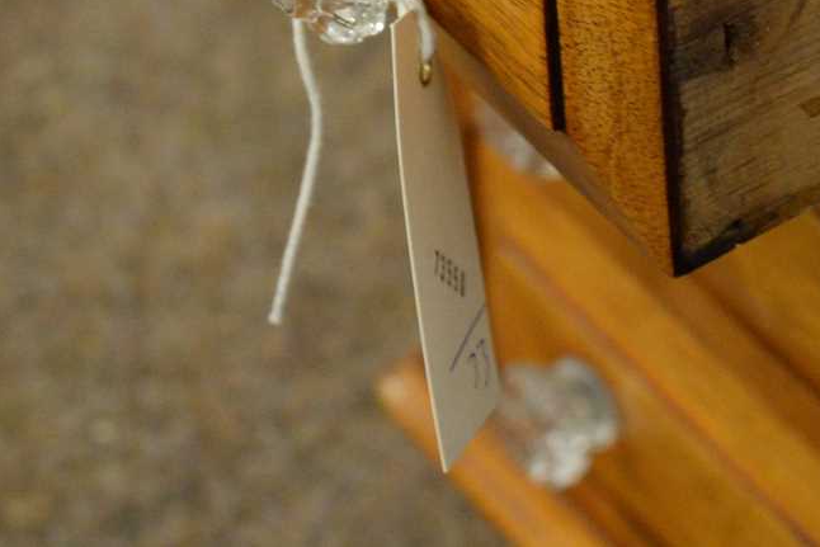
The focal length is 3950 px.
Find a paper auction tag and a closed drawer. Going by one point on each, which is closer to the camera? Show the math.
Paper auction tag: pixel (443, 250), depth: about 74.9 cm
Closed drawer: pixel (797, 368), depth: about 93.0 cm
Depths: 74.9 < 93.0
Answer: paper auction tag
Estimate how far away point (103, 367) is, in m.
1.16
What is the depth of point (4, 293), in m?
1.19
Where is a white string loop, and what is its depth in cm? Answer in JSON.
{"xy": [298, 28], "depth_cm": 72.7}
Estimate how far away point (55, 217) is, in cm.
121.8
